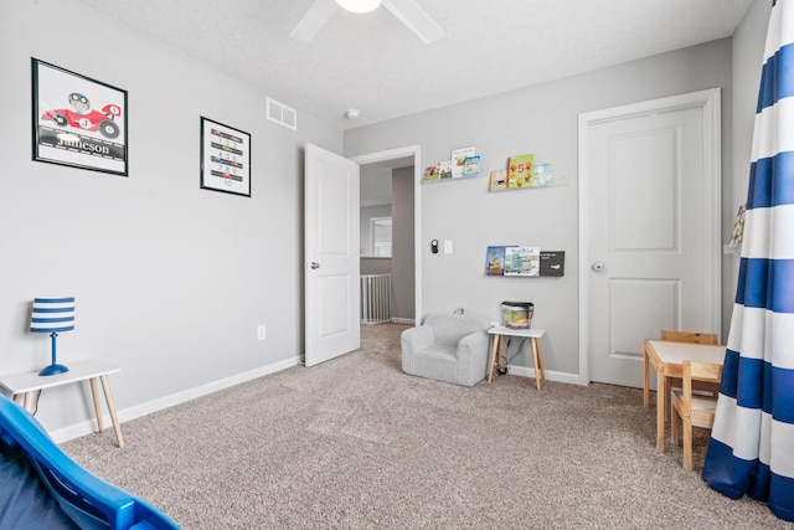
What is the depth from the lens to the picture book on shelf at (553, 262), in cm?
294.7
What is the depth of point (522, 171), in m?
3.068
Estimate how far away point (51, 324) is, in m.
1.787
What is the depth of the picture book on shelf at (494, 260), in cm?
318.4
